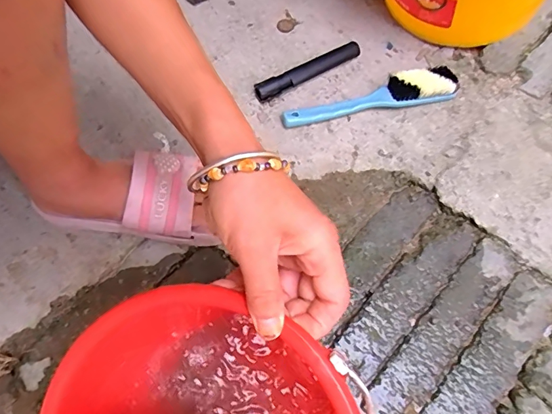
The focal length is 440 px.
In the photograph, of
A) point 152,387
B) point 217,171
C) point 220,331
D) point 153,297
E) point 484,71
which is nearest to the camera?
point 217,171

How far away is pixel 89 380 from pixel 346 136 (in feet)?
1.30

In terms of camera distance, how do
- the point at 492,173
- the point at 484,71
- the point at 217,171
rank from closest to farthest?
the point at 217,171
the point at 492,173
the point at 484,71

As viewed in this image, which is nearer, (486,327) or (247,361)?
(247,361)

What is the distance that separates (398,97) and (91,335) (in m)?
0.45

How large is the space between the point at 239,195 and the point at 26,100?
0.580 ft

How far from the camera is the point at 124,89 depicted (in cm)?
58.6

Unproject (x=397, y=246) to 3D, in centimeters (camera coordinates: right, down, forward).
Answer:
(13.9, 4.5, 49.8)

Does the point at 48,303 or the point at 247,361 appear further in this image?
the point at 48,303

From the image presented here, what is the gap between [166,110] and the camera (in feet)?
0.95

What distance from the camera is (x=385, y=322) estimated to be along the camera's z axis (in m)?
0.46

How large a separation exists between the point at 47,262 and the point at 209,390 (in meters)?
0.24

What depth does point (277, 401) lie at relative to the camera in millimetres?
391

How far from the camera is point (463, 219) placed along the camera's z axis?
1.670 feet

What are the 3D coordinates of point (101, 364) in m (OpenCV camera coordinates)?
(-0.123, 0.112, 0.309)

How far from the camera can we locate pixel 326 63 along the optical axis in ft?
1.95

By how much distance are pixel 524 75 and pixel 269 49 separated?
0.35m

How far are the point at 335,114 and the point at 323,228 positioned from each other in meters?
0.34

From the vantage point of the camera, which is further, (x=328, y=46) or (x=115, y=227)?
(x=328, y=46)

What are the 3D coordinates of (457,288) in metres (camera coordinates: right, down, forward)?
(0.198, 0.089, 0.474)

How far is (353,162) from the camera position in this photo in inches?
21.40

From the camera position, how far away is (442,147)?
21.47 inches

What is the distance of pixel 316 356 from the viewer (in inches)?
9.89
